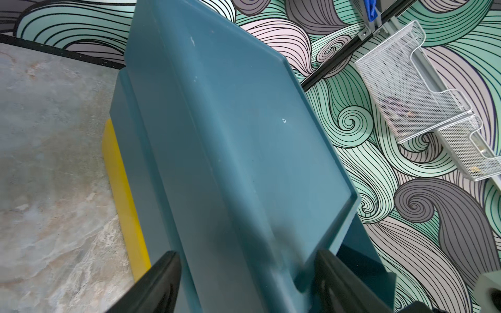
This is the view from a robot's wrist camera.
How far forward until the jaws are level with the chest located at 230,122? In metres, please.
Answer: Looks like 0.051 m.
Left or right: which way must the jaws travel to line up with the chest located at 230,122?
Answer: Confirmed: left.
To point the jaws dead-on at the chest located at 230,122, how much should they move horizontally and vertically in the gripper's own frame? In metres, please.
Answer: You'd move 0.012 m left and 0.056 m up.
